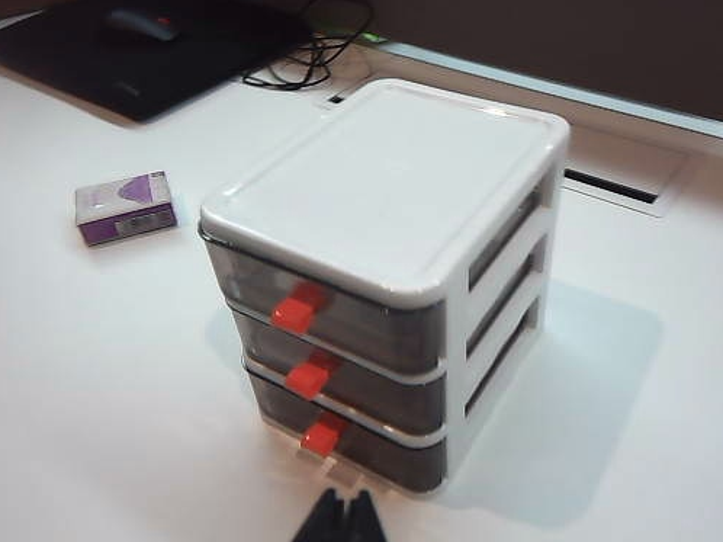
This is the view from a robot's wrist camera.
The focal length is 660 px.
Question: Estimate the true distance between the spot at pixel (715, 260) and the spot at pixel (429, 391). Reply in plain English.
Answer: From the spot at pixel (715, 260) to the spot at pixel (429, 391) it is 30.8 cm.

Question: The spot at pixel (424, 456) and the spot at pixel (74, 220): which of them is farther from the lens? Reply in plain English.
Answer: Ranking the spot at pixel (424, 456) and the spot at pixel (74, 220) by depth, the farther comes out as the spot at pixel (74, 220).

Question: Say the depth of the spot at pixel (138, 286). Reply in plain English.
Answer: The z-distance from the camera to the spot at pixel (138, 286) is 52.2 cm.

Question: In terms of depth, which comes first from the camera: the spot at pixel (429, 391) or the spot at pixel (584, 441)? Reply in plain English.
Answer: Between the spot at pixel (429, 391) and the spot at pixel (584, 441), the one that comes first in depth is the spot at pixel (429, 391).

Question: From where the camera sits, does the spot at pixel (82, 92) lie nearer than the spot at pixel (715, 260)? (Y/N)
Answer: N

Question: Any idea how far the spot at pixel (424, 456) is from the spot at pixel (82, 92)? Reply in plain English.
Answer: The vector from the spot at pixel (424, 456) to the spot at pixel (82, 92) has a length of 60.9 cm.

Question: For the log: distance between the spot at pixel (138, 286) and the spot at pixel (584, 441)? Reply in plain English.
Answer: The spot at pixel (138, 286) and the spot at pixel (584, 441) sit about 34.3 cm from each other.

